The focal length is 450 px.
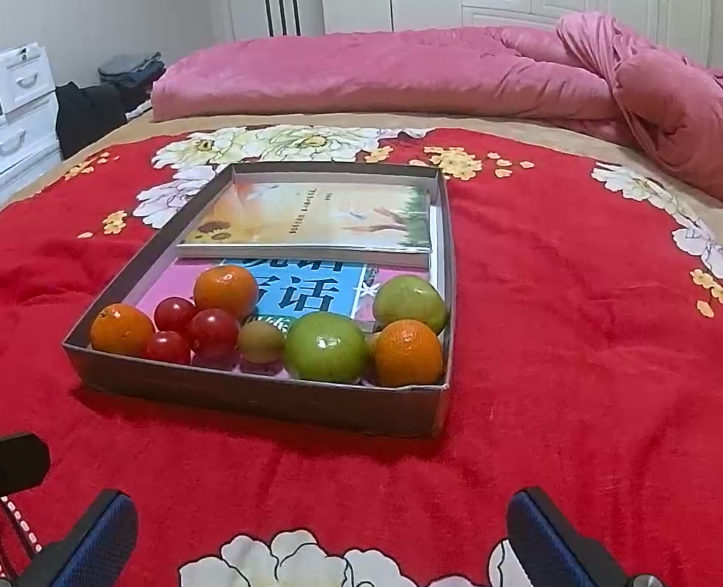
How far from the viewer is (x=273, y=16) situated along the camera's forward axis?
9.570 feet

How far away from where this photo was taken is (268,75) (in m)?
0.791

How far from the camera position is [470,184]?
17.70 inches

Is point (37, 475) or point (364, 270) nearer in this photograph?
point (37, 475)

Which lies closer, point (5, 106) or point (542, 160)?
point (542, 160)

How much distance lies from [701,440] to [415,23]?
271.0cm

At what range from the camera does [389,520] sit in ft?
0.582

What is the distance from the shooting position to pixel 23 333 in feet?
0.920

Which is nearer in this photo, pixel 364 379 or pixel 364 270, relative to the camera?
pixel 364 379

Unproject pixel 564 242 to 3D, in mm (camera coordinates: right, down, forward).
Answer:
(171, -47, 353)

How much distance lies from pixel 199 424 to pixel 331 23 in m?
2.767

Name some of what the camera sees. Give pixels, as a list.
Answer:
- rumpled pink quilt (697, 106)

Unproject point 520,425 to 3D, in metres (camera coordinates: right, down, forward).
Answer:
(0.082, 0.065, 0.213)

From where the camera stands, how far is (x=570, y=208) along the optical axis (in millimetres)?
402

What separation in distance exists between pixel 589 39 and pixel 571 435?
2.974 ft

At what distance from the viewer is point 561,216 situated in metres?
0.390

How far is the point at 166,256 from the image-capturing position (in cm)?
34.7

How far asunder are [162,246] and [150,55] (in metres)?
2.263
